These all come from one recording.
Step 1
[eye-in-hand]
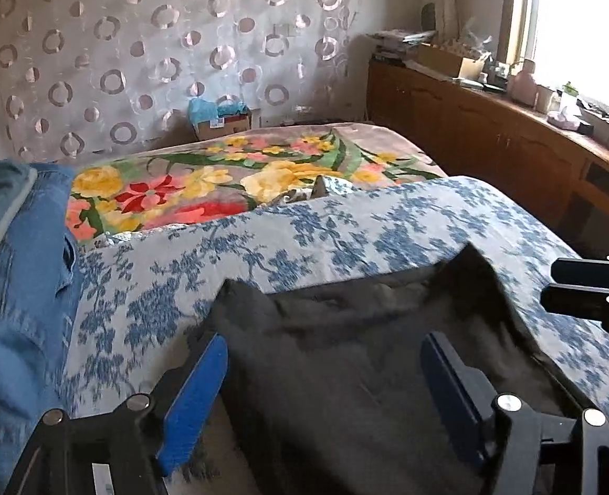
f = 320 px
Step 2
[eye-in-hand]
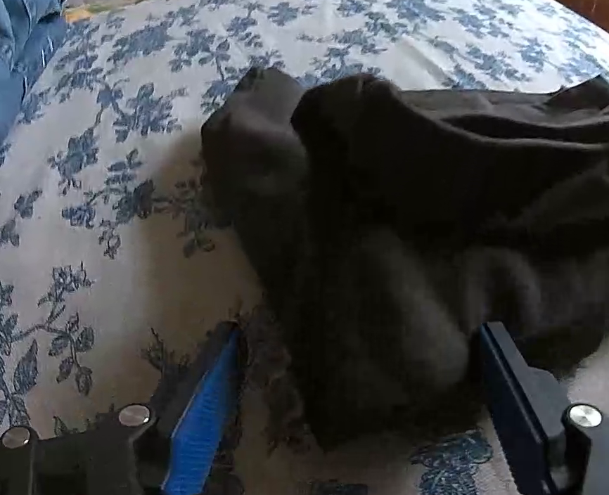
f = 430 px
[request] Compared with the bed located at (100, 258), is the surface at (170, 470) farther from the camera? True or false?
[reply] False.
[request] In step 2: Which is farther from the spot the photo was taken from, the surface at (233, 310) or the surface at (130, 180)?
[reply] The surface at (130, 180).
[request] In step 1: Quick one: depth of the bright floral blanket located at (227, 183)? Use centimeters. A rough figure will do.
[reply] About 90 centimeters.
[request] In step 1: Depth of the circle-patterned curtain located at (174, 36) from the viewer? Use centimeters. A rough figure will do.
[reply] About 132 centimeters.
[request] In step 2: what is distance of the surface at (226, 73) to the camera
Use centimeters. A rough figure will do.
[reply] About 24 centimeters.
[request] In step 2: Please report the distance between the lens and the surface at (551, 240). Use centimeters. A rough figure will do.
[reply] About 12 centimeters.
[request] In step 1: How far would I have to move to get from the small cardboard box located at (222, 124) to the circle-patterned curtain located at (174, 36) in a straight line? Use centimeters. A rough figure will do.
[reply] About 58 centimeters.
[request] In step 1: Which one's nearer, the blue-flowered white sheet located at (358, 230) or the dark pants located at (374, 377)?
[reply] The dark pants.
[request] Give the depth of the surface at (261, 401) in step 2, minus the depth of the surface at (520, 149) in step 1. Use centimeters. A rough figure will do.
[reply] -98 centimeters.
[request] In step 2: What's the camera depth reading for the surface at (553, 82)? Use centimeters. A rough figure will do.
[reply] About 24 centimeters.
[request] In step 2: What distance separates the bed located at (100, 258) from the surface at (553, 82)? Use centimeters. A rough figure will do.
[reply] About 29 centimeters.
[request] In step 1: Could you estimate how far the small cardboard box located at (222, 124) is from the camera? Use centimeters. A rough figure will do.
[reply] About 154 centimeters.
